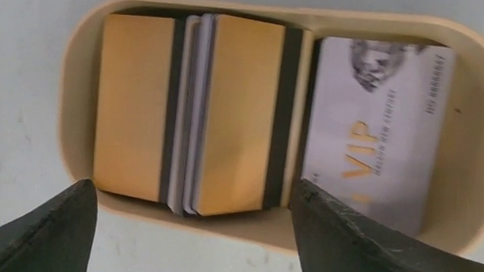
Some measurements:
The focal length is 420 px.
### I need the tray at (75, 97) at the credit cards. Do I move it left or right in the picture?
right

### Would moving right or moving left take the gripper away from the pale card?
left

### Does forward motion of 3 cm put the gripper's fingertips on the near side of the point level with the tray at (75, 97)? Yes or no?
yes

